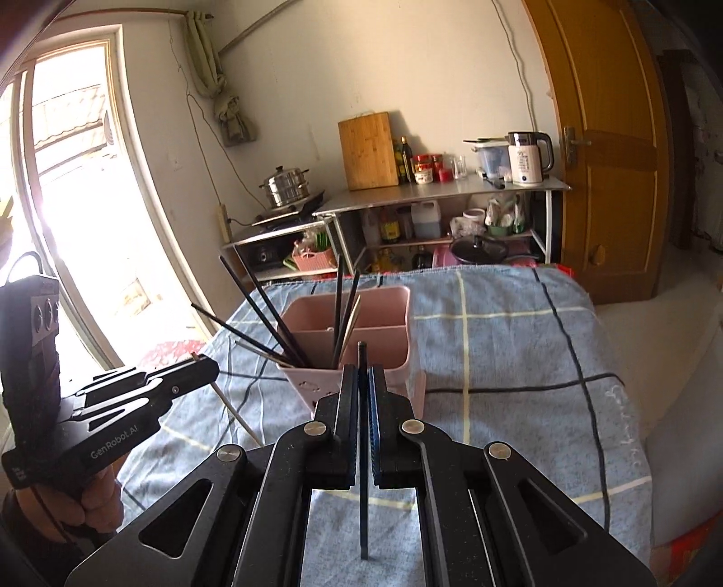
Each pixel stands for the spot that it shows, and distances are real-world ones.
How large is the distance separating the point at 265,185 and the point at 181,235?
0.546m

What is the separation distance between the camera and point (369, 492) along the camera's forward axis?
0.807 feet

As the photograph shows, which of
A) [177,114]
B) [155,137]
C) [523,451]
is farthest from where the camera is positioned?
[177,114]

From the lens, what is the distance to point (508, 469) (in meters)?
0.056

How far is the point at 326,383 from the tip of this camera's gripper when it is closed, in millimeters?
169

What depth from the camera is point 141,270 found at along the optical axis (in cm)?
295.2

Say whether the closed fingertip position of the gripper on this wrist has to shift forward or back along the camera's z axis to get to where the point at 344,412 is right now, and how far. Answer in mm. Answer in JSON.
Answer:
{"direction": "back", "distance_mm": 39}

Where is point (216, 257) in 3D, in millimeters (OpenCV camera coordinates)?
(-842, -269, 1475)

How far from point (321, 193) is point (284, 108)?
65.0 cm

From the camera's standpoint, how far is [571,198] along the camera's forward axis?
0.960 m

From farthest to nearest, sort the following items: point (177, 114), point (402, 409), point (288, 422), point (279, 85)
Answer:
point (279, 85) > point (177, 114) > point (288, 422) > point (402, 409)

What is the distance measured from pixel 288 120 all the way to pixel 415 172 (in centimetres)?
87.2

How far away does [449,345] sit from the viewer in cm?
39.6

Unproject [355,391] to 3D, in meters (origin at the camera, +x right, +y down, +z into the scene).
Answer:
(-0.002, 0.034, 0.103)

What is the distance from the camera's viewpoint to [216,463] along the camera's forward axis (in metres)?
0.061

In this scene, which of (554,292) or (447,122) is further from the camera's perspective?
(447,122)

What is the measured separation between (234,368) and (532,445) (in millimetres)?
492

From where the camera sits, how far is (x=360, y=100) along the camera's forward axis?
129.0 centimetres

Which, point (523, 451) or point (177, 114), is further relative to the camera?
point (177, 114)

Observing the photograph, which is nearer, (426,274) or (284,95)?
(426,274)

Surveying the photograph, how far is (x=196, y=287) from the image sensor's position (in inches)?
54.92

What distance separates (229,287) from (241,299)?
120 millimetres

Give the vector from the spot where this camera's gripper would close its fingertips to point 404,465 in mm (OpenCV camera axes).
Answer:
(11, 8, -62)

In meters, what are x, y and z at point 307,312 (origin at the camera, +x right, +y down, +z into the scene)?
(-0.065, 0.012, 0.348)

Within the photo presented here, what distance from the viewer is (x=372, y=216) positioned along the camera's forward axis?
154.6 cm

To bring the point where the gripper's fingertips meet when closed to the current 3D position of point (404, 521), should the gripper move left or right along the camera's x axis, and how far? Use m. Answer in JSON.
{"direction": "right", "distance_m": 0.043}

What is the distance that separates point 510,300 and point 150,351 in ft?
9.350
